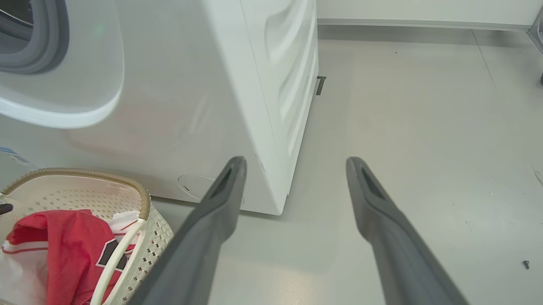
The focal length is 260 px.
> Which lies at a shorter distance from the camera: the spot at pixel (193,259) or the spot at pixel (354,40)? Reply in plain English.
That would be the spot at pixel (193,259).
> Which lies at a shorter distance from the camera: the spot at pixel (264,45) or the spot at pixel (145,227)? Reply in plain English.
That would be the spot at pixel (264,45).
> Which lies at a shorter distance from the camera: the spot at pixel (437,242) or the spot at pixel (124,33)? Reply in plain English.
That would be the spot at pixel (124,33).
> Estimate depth: the spot at pixel (25,188). Answer in cm. Reply in plain English.
Estimated at 45.2 cm.
> What distance is there between the spot at pixel (193,259) and the spot at pixel (124,33) in cm? Reply in plain English.
That's roughly 23.2 cm.
> Calculate the distance from the spot at pixel (264,45) to the spot at pixel (25,188). Answer in cm. Reply in plain English.
I get 49.0 cm.
